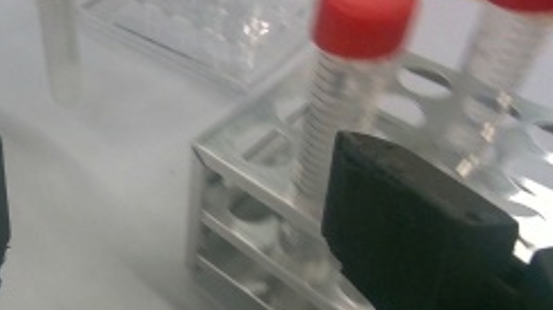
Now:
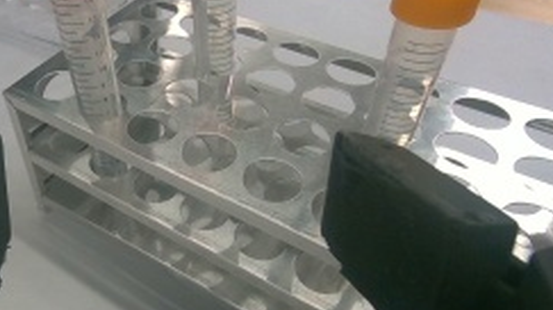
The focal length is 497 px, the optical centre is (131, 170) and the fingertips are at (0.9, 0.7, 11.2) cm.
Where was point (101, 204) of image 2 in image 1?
[269, 276]
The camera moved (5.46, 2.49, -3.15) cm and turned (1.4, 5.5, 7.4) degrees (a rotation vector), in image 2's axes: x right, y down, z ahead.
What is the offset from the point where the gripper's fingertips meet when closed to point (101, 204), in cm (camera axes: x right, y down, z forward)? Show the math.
Match in image 1: (269, 276)
Lens distortion: small
With the camera's turn undone = (269, 276) rotated by (-1.4, -5.5, -7.4) degrees = (232, 271)
Shift in x = 232 - 101 = 131 px
Pixels from centre = 232 - 131 = 101 px
Depth = (focal length × move right - pixels from centre × move ahead) / shift = (497 × 5.46 - 101 × (-3.15)) / 131 = (2713.62 - (-318.15)) / 131 = 3031.77 / 131 = 23.1 cm
Right of the camera = (x - centre x) × depth / focal length = (101 - 131) × 23.1 / 497 = -1.4 cm
Down from the camera = (y - centre y) × depth / focal length = (204 - 170) × 23.1 / 497 = 1.6 cm
From the fingertips = (right, down, depth) - fingertips = (-1.4, 1.6, 23.1) - (0.9, 0.7, 11.2) = (-2.3, 0.9, 11.9) cm
Between the fingers? no
